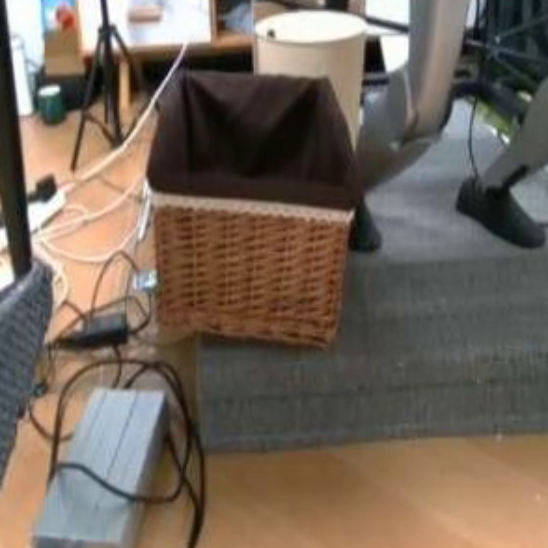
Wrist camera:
Compute the real length of the wicker basket at (250,269). In cm, please. A rough figure will do. -> 29 cm
